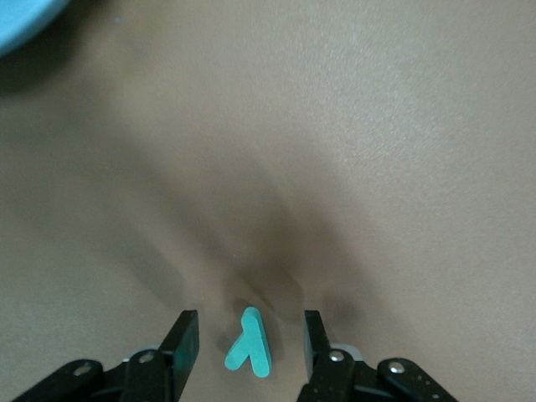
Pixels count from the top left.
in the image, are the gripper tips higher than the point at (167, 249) no
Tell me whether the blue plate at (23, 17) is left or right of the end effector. left
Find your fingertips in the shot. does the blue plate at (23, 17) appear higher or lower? higher
